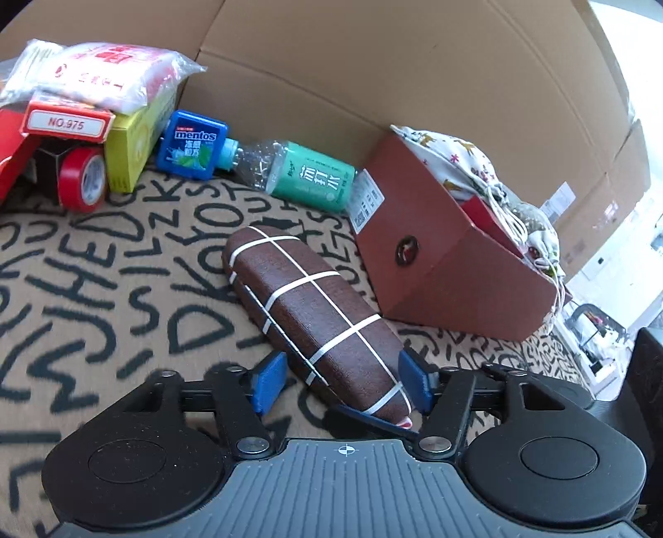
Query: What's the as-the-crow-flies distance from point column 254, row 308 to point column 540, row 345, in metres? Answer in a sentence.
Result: Between point column 254, row 308 and point column 540, row 345, the distance is 0.493 m.
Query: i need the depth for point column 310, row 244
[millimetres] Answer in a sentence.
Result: In camera coordinates, point column 310, row 244 has a depth of 283 mm.
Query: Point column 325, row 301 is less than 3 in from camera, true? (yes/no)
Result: No.
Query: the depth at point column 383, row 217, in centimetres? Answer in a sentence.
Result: The distance from the camera to point column 383, row 217 is 29.3 cm.
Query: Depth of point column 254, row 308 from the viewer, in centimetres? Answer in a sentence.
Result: Along the camera's viewing axis, point column 254, row 308 is 17.7 cm out.
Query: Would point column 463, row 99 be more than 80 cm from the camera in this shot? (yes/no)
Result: No.
